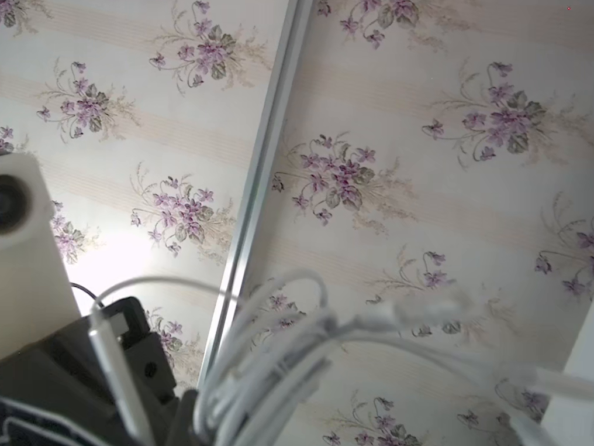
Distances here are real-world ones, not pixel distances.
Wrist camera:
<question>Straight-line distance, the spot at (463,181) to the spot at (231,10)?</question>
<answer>37 cm</answer>
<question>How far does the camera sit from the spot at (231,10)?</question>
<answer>52 cm</answer>
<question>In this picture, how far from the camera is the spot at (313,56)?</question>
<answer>53 cm</answer>
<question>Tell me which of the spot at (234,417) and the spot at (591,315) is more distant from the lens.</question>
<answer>the spot at (591,315)</answer>
